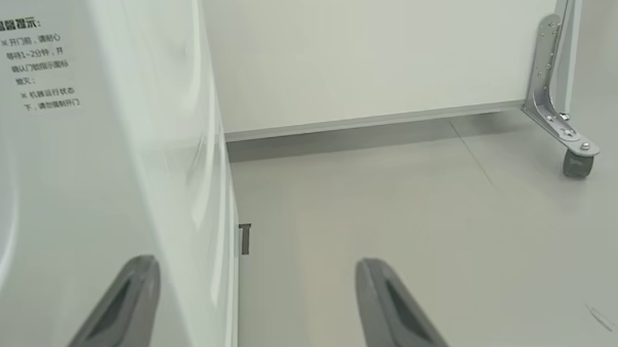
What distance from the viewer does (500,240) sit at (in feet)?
2.679

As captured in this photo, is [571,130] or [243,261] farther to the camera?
[571,130]

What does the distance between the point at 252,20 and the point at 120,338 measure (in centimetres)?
83.7

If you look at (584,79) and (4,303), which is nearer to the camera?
(4,303)

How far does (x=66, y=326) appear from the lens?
333mm

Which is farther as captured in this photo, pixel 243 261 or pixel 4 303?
pixel 243 261

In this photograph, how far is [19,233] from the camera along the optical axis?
0.287 m

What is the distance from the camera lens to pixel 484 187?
36.78 inches

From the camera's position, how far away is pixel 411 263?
0.775 metres

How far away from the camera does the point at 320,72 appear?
3.069 feet

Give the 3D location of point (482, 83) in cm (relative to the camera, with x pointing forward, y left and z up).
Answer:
(101.5, -31.6, 16.5)

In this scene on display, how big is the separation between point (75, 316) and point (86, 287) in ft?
0.106

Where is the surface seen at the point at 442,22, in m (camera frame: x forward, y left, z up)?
(0.940, -0.224, 0.260)

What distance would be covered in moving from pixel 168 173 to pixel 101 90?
10.3 cm

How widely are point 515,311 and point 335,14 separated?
543 mm

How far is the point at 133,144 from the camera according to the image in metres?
0.272

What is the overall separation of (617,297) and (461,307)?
0.202 meters

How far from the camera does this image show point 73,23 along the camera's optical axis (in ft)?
0.760

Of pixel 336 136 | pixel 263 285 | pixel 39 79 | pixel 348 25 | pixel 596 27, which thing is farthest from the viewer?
pixel 596 27

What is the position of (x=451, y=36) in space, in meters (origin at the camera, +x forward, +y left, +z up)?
(0.957, -0.244, 0.239)

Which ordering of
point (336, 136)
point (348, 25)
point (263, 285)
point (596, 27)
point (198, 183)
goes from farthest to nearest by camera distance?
point (596, 27), point (336, 136), point (348, 25), point (263, 285), point (198, 183)

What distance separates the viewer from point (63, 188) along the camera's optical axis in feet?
0.903

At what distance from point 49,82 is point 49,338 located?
202 mm
